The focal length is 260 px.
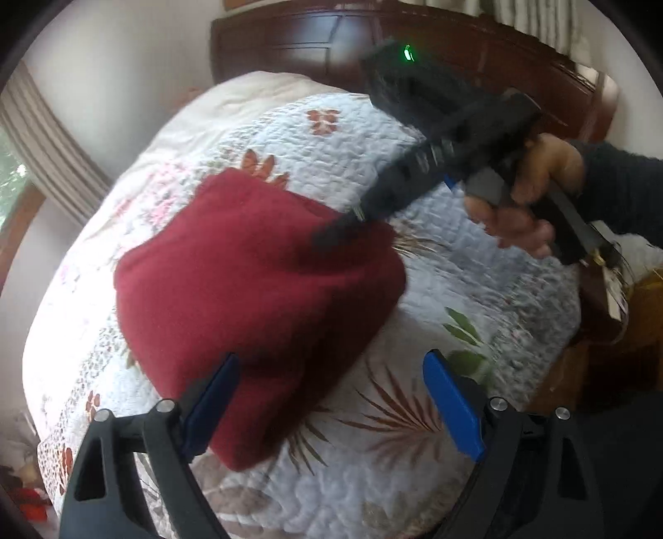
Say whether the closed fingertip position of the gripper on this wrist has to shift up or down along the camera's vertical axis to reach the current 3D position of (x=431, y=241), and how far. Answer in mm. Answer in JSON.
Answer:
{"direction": "up", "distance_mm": 96}

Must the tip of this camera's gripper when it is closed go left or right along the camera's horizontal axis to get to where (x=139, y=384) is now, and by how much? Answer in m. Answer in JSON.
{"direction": "left", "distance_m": 0.196}

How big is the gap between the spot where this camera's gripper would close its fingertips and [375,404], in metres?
0.105

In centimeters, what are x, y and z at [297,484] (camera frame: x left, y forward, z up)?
(2.8, 16.6, -16.7)

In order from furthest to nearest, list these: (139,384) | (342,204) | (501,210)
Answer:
(342,204)
(139,384)
(501,210)

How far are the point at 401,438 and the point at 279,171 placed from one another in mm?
376

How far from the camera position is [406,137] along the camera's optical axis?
366 mm

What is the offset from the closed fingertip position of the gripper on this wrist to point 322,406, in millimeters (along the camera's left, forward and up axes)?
(7, 69, -68)

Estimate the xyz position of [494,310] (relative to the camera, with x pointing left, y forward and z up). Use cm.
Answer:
(-23.2, 30.8, -3.6)

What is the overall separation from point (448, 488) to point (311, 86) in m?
1.045

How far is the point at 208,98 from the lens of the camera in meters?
0.734

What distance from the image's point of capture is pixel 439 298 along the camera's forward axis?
29.5 centimetres

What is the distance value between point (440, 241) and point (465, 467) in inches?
11.31

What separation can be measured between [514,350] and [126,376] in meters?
0.483

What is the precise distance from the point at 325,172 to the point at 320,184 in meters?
0.023

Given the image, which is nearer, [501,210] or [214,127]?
[501,210]

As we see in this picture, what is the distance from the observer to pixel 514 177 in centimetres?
12.1

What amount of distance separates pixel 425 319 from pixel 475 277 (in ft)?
0.426

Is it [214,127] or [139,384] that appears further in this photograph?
[214,127]

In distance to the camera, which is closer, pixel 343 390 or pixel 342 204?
pixel 343 390

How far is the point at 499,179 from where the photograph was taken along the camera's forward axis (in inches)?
5.10

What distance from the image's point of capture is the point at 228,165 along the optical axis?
36.2 cm

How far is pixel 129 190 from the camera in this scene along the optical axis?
683mm

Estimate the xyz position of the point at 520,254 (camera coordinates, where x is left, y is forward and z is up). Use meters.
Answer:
(-0.274, 0.294, 0.043)

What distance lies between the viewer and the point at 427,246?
337 millimetres

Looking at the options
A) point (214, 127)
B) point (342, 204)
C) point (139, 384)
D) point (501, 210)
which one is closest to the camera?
point (501, 210)

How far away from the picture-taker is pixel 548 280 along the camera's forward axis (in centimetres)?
27.8
